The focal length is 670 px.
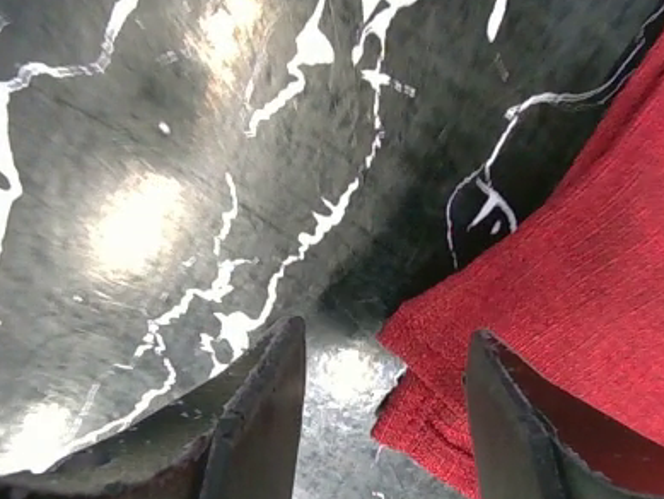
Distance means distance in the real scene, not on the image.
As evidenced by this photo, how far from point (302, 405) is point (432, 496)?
48 mm

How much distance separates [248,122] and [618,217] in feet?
0.28

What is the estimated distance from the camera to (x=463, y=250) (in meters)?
0.15

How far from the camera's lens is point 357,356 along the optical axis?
165 millimetres

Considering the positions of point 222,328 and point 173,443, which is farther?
point 222,328

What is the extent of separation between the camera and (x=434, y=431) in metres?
0.17

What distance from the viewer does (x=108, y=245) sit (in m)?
0.17

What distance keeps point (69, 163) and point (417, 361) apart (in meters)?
0.09

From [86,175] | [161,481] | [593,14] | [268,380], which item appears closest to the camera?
[161,481]

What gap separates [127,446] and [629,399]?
120 millimetres

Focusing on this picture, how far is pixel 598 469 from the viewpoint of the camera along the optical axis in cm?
7.0

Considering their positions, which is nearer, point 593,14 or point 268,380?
point 268,380

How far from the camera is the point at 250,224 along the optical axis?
0.521 ft

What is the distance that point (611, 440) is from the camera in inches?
3.19

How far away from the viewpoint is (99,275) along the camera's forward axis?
16.9 centimetres

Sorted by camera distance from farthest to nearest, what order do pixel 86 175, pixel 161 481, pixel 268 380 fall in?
pixel 86 175
pixel 268 380
pixel 161 481

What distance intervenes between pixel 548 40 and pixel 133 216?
0.10 meters

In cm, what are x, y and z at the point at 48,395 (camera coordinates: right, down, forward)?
(-7.4, 3.9, 18.2)

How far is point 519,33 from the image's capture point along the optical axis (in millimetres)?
137

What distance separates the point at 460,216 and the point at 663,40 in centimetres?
5.5

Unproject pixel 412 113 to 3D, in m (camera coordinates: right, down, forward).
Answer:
(0.018, -0.030, 0.146)

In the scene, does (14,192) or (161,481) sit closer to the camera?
(161,481)

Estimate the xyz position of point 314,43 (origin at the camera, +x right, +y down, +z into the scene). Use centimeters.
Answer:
(-0.3, -4.4, 14.5)
